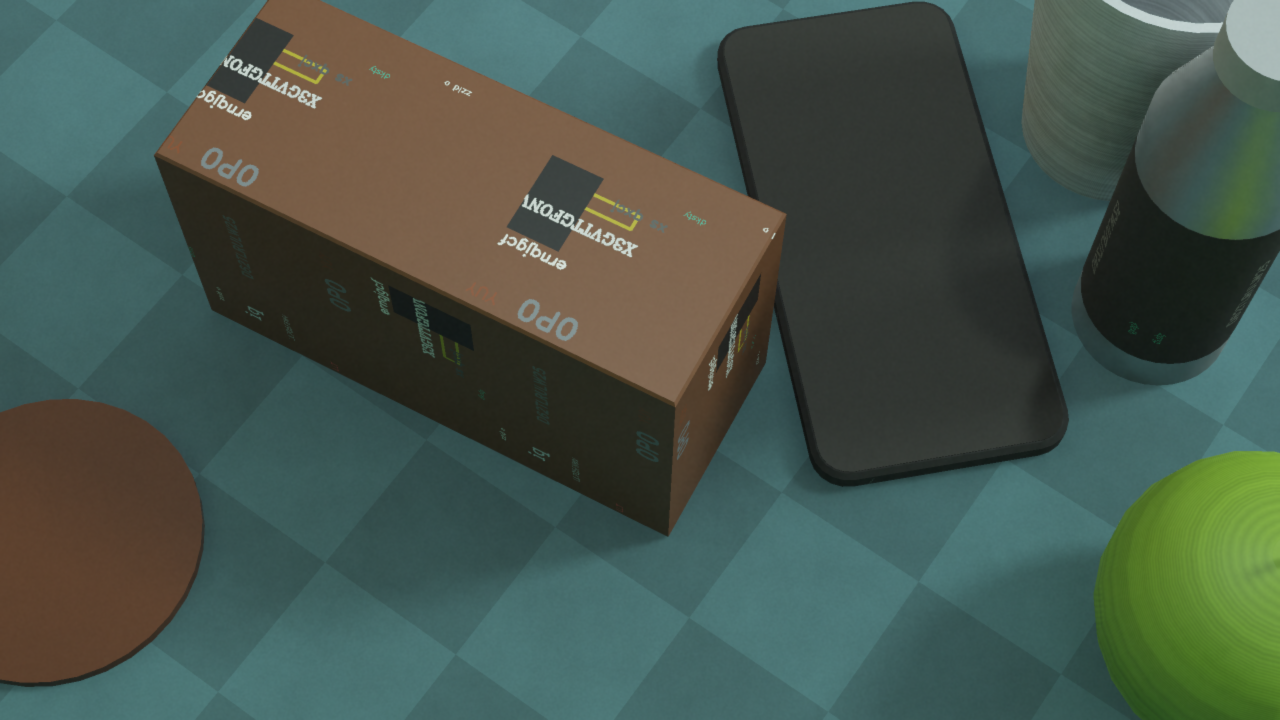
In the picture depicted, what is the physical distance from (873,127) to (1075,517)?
138 millimetres

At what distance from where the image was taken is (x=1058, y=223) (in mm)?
668

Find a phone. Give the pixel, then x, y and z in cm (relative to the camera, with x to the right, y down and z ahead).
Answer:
(890, 246), at (7.6, -3.5, 65.4)

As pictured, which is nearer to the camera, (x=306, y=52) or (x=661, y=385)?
(x=661, y=385)

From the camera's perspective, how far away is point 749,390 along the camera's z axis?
63.9 centimetres

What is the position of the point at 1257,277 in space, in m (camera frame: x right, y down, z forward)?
(0.170, -0.023, 0.592)

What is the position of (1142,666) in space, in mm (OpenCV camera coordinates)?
(129, 79, 552)

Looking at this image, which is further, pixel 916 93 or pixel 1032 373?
pixel 916 93

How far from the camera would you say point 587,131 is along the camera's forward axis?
574 mm

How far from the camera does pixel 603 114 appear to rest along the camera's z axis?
2.243 feet

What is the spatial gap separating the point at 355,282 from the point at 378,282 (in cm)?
1.1

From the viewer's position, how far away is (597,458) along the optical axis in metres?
0.60

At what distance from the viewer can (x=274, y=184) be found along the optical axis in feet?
1.86

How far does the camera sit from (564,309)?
0.55 metres

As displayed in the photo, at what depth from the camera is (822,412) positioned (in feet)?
2.07

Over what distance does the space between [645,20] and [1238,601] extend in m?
0.28

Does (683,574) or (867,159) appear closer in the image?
(683,574)

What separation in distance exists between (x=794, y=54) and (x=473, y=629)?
212 millimetres
